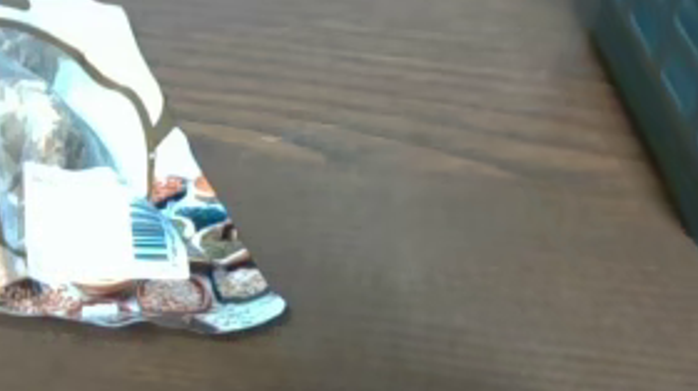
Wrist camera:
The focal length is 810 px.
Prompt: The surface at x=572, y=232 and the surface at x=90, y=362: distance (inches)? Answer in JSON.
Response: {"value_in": 6.7}

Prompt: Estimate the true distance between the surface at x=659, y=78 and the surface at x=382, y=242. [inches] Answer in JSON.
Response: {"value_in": 4.7}

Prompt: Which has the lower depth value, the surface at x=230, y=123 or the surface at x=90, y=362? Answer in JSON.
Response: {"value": "surface at x=90, y=362"}

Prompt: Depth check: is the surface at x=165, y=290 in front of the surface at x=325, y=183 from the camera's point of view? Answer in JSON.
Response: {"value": true}

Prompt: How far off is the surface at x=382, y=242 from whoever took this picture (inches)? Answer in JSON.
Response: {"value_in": 11.4}

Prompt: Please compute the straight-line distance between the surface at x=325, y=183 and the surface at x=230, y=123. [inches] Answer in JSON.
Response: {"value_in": 2.0}

